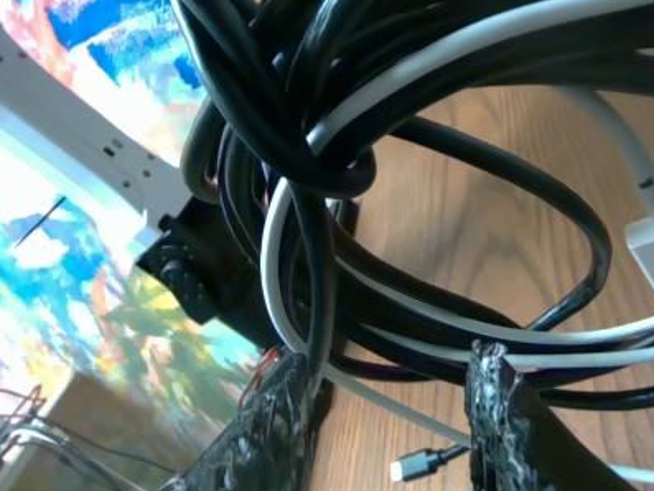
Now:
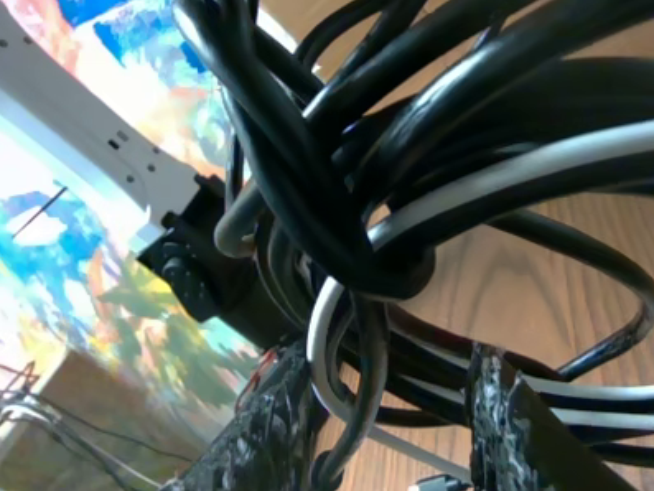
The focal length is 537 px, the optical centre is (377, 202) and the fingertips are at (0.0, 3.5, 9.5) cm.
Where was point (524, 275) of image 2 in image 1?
[512, 258]
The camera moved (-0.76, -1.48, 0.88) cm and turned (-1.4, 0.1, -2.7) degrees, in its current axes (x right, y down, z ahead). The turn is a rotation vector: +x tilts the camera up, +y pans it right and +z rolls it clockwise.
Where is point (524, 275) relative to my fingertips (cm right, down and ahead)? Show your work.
Same point in image 1: (512, 258)
Lens distortion: small
Corrected for the turn = (512, 258) rotated by (1.4, -0.1, 2.7) degrees = (508, 251)
Parallax in y = 251 - 275 = -24 px
Pixels from centre = 251 - 202 = 49 px
Depth = (focal length * move down - pixels from centre * move ahead) / parallax = (537 * (-1.48) - 49 * 0.88) / (-24) = (-794.76 - 43.12) / (-24) = -837.88 / (-24) = 34.9 cm
Right of the camera = (x - centre x) * depth / focal length = (524 - 377) * 34.9 / 537 = 9.6 cm
Down from the camera = (y - centre y) * depth / focal length = (275 - 202) * 34.9 / 537 = 4.7 cm
From the fingertips = (right, down, depth) - fingertips = (9.6, 4.7, 34.9) - (0.0, 3.5, 9.5) = (9.6, 1.2, 25.4) cm
Would closing now pinch that exact spot? no
